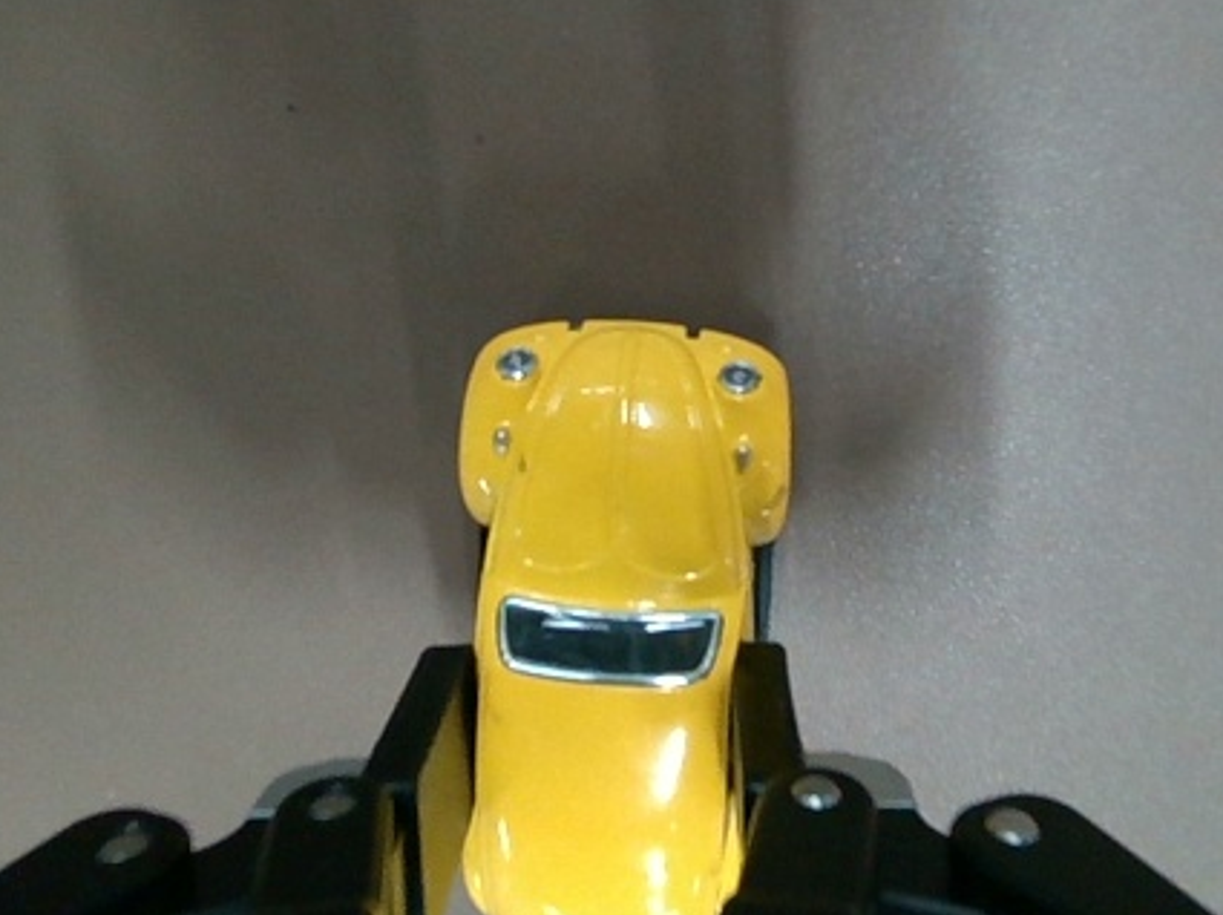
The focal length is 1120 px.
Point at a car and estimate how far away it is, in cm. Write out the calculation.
Location: (605, 674)
Opposite edges: (476, 647), (738, 647)
Apparent size = 738 - 476 = 262 px
Real size ≈ 3.2 cm
Depth = focal length × real size / apparent size = 1120 × 3.2 / 262 = 13.7 cm
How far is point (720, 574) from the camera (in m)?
0.137
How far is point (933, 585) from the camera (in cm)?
17.7
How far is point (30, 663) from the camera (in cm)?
19.1
